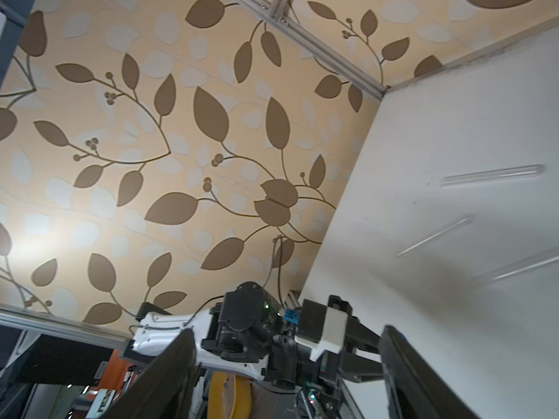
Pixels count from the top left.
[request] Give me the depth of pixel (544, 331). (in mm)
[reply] 286 millimetres or so.
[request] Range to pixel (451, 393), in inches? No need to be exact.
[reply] 3 inches or so.
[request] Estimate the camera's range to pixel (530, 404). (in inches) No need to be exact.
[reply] Somewhere near 11 inches.
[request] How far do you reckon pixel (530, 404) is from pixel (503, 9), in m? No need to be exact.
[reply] I get 0.58 metres.
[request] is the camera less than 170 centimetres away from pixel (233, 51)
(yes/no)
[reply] yes
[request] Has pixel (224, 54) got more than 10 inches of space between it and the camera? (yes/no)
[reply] yes
